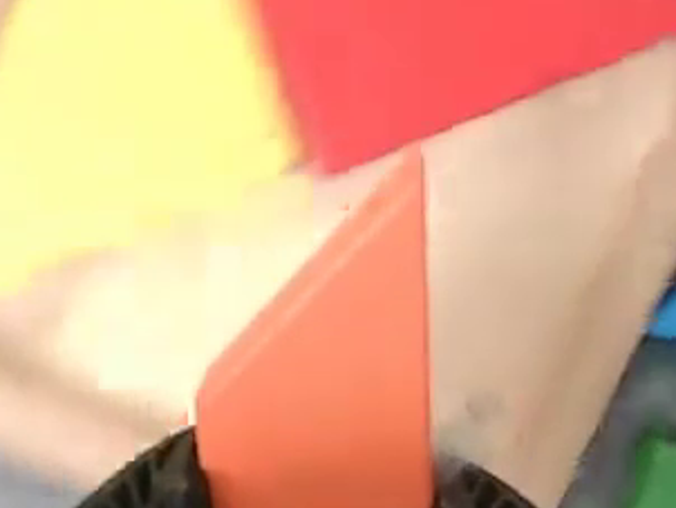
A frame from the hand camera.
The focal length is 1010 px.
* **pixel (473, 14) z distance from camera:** 16 cm
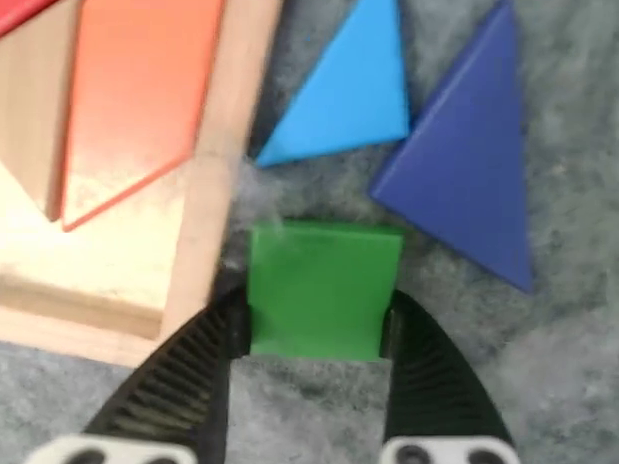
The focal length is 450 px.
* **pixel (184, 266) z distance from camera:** 11 cm
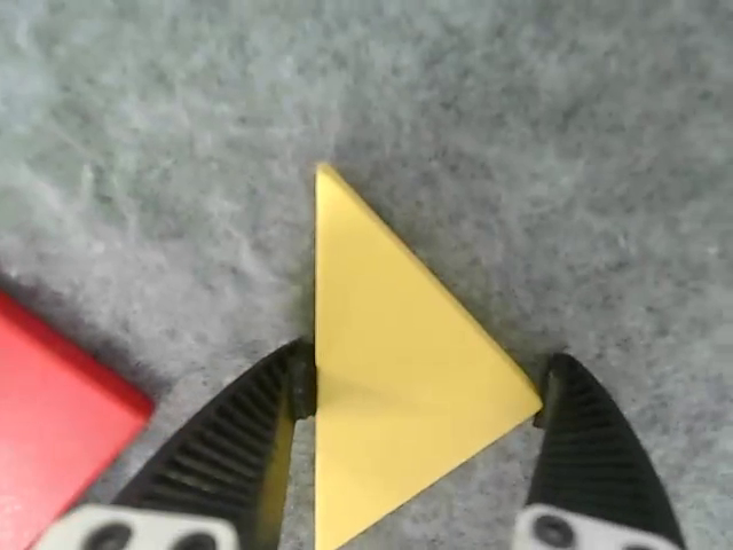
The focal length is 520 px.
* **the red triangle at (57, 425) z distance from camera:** 12 cm
